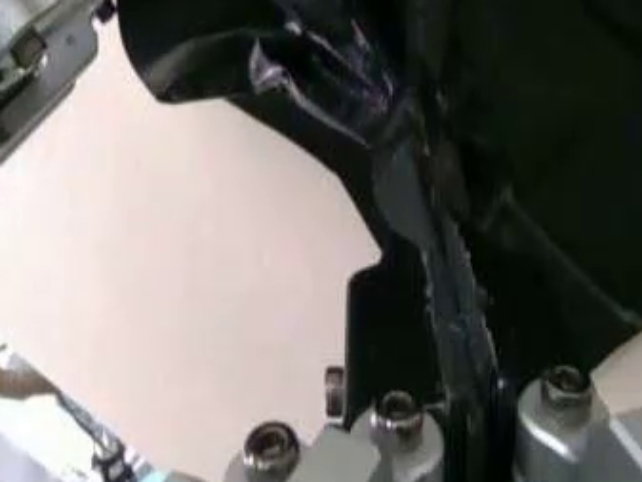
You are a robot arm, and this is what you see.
Query: Tell me the distance from the viewpoint to the spot at pixel (174, 351).
[a] 25.0 centimeters
[b] 53.6 centimeters
Result: [b] 53.6 centimeters
Query: Depth to the spot at pixel (570, 73), please.
[a] 17.3 centimeters
[b] 34.8 centimeters
[c] 24.6 centimeters
[d] 12.2 centimeters
Result: [c] 24.6 centimeters
Query: Which is the closer of the two, the spot at pixel (246, 271) or the spot at pixel (136, 355)?
[a] the spot at pixel (246, 271)
[b] the spot at pixel (136, 355)
Result: [a] the spot at pixel (246, 271)
Query: From the viewpoint of this shot, is the spot at pixel (515, 143) under 60 centimeters away?
[a] Yes
[b] No
Result: [a] Yes
